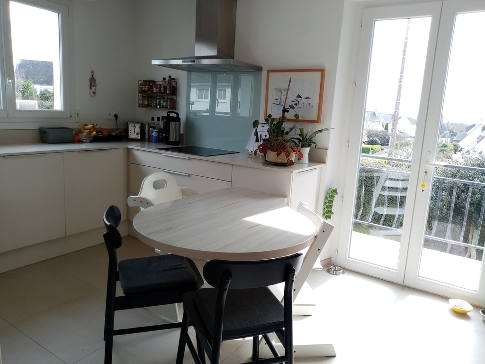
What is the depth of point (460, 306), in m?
2.603
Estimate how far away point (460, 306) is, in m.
2.603
